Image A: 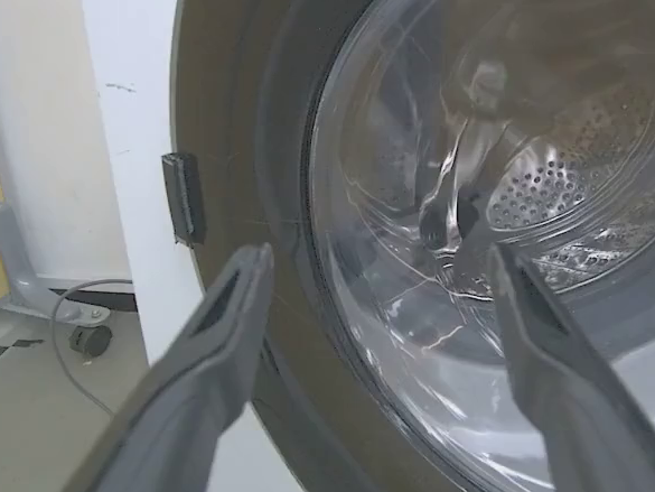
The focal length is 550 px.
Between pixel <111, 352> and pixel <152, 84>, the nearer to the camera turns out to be pixel <152, 84>.
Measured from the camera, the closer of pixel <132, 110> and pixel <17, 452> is pixel <132, 110>.
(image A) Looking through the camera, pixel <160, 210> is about forty centimetres away.
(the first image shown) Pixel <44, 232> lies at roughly one hundred ten centimetres from the camera.
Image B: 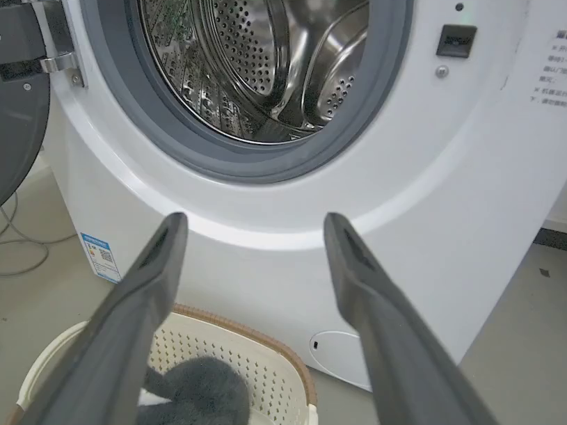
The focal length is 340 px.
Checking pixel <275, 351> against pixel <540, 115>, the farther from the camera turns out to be pixel <275, 351>.
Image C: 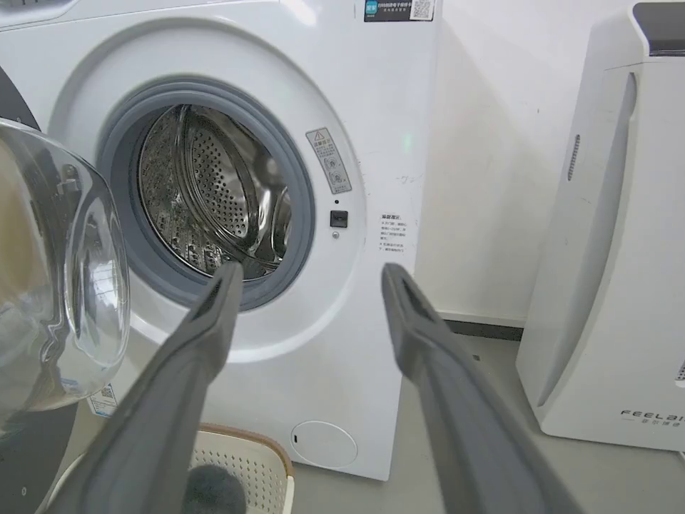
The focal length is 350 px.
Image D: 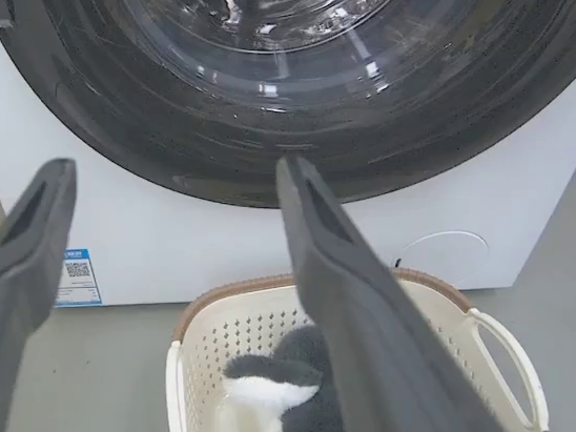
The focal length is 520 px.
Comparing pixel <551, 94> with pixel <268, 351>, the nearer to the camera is pixel <551, 94>.
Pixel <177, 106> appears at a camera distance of forty-four centimetres.
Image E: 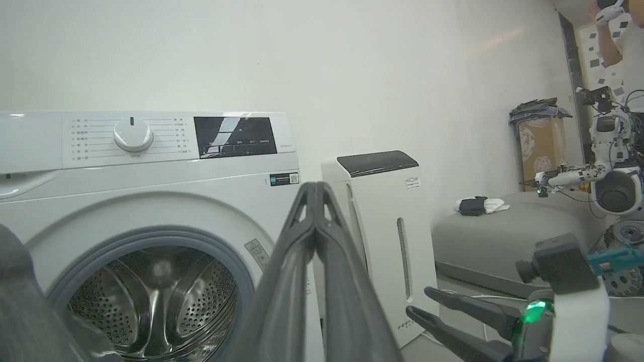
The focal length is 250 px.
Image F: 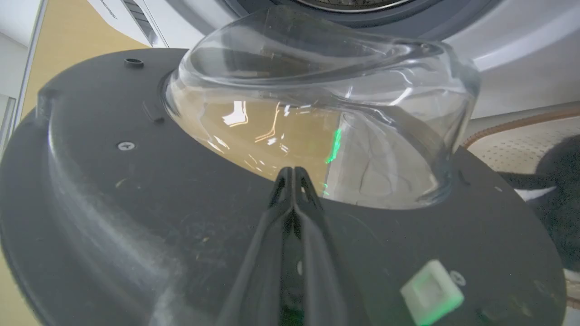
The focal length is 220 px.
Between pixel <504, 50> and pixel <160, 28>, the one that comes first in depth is pixel <504, 50>.
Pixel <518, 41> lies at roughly twenty-six centimetres from the camera.
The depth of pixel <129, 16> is thirty-seven centimetres.
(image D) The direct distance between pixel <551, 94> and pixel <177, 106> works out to thirty-one centimetres.
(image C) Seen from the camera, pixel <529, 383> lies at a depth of eighty centimetres.
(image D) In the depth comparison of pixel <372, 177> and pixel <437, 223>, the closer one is pixel <372, 177>.
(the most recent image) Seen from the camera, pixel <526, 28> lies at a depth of twenty-five centimetres.
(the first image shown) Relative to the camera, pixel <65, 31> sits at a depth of ninety-one centimetres.
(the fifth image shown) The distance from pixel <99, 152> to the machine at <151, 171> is eight centimetres.
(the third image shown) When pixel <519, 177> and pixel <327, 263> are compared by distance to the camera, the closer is pixel <327, 263>.
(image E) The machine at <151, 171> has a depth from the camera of forty-one centimetres.
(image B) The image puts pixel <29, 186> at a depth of ninety-seven centimetres.
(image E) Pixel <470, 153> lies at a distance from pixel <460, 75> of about fifty-two centimetres.
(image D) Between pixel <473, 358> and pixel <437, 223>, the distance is fifteen centimetres.
